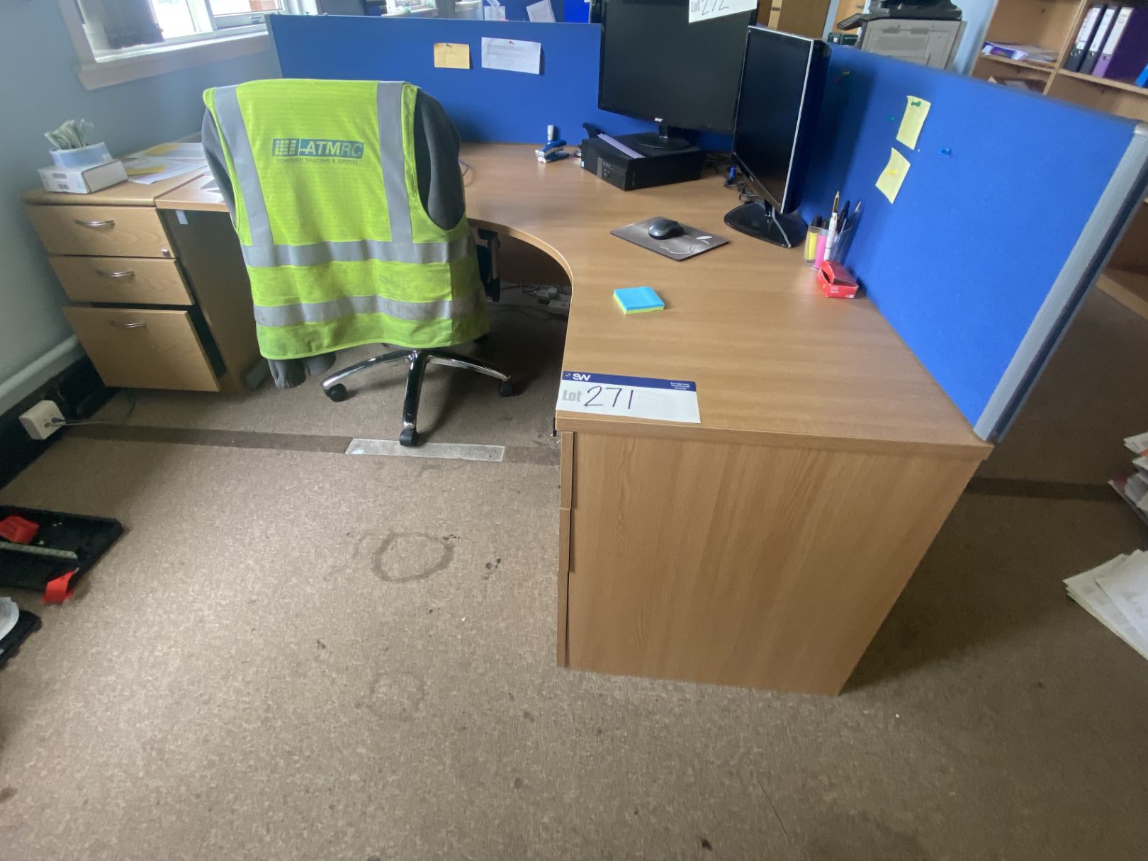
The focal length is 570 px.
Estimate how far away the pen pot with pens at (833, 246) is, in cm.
126.5
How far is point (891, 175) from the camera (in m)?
1.102
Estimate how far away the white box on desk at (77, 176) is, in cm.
165.7
